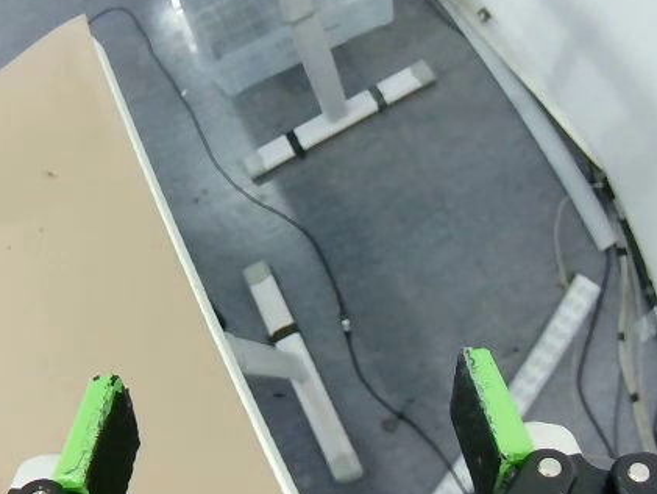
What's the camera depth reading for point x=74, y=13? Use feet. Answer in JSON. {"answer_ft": 5.5}
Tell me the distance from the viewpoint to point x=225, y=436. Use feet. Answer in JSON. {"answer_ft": 1.1}
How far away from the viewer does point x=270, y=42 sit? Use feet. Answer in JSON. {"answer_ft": 4.5}
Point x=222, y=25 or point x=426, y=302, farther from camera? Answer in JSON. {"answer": "point x=222, y=25"}
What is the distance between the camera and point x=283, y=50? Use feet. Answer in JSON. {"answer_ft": 4.7}
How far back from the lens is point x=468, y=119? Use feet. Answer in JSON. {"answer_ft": 4.5}
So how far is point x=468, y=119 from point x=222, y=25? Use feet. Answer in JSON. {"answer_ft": 2.4}
